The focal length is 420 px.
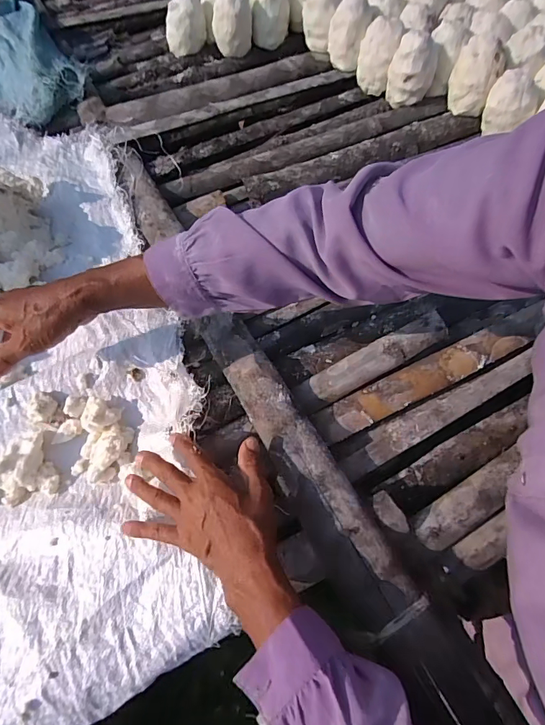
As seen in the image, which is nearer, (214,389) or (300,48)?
(214,389)

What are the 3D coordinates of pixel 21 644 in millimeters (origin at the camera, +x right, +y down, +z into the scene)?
(-239, 268, 408)

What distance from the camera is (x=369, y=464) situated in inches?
18.90

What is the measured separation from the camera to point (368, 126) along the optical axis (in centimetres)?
71.8

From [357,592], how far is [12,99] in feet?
3.096

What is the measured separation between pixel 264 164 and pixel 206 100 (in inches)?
7.24

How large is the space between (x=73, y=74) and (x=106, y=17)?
0.745 feet

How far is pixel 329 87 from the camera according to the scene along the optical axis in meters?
0.774

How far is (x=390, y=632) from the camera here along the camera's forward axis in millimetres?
368

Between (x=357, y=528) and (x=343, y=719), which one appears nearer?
(x=343, y=719)

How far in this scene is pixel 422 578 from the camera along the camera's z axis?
1.410 ft

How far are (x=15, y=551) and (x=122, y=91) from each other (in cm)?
78.7

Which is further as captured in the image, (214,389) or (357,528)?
(214,389)

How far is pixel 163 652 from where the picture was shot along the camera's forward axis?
0.403 meters

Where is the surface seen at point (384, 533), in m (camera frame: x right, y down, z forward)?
(0.112, 0.170, 0.423)

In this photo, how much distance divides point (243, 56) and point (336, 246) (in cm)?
72.5

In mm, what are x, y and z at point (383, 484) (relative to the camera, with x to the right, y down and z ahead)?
(128, 139, 485)

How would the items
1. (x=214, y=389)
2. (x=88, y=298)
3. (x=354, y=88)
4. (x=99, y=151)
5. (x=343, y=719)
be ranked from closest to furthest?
(x=343, y=719)
(x=88, y=298)
(x=214, y=389)
(x=99, y=151)
(x=354, y=88)

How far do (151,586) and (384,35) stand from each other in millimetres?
898

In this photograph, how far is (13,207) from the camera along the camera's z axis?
630mm

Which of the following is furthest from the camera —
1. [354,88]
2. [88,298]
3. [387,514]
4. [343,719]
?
[354,88]

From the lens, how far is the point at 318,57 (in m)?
0.802

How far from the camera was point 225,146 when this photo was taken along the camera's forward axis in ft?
2.443
